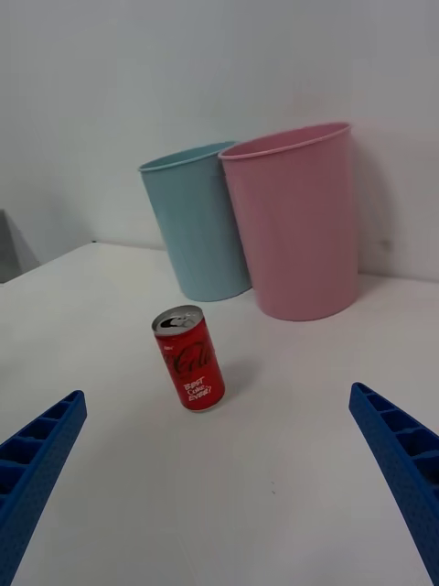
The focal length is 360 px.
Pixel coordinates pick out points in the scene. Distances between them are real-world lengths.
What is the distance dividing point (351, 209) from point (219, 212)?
7.23 inches

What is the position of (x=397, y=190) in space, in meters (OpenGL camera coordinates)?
(0.238, 0.137, -0.467)

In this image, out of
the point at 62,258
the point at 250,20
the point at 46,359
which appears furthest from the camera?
the point at 62,258

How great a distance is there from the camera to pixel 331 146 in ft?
1.251

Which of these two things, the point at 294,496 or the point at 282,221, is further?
the point at 282,221

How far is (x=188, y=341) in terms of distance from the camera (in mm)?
339

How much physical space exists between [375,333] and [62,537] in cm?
37.6

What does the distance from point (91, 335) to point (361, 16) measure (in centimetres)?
56.0

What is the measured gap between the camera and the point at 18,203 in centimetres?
136.2

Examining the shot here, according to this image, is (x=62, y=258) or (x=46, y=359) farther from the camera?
(x=62, y=258)

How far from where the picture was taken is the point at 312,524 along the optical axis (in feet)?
0.844

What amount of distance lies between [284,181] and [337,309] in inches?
7.30

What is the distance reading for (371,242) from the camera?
1.719ft

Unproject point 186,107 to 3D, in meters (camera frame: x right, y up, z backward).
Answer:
(-0.051, 0.327, -0.620)

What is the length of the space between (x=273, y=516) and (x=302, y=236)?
0.290 meters

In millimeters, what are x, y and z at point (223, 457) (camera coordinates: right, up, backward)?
(7, -147, -326)

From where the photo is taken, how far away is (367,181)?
0.486 m

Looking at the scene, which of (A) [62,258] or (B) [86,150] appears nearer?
(B) [86,150]

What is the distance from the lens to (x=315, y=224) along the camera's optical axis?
16.49 inches

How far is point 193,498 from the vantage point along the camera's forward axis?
0.973ft

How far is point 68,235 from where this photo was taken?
121.4 cm

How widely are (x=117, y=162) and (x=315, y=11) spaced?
534mm

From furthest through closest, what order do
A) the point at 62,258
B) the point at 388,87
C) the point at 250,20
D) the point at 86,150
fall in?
the point at 62,258 > the point at 86,150 > the point at 250,20 > the point at 388,87
